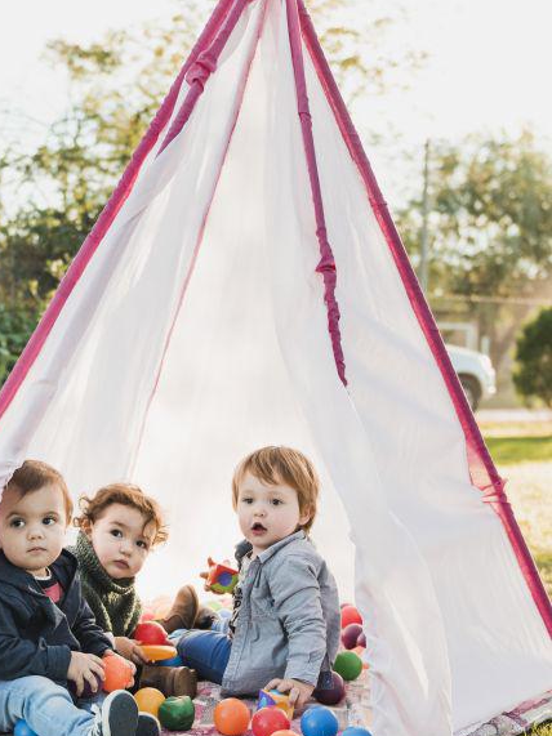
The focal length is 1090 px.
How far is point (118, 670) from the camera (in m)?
3.809
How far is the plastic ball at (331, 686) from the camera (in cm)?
396.3
